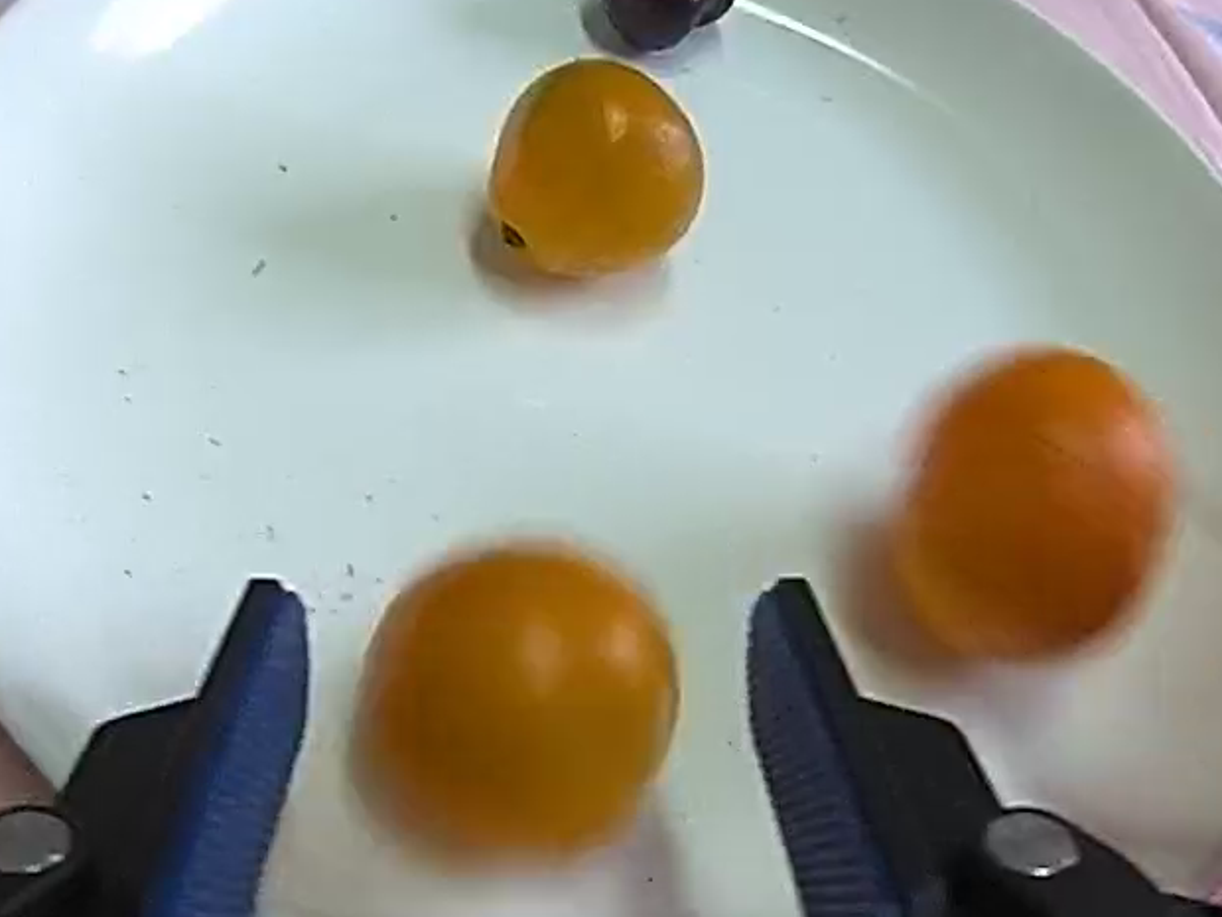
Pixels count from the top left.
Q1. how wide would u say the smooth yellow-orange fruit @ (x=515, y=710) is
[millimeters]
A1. I'd estimate 38 mm.

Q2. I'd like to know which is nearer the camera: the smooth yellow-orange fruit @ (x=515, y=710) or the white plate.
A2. That's the smooth yellow-orange fruit.

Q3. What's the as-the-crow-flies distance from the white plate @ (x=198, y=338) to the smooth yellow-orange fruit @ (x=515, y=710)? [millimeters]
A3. They're about 93 mm apart.

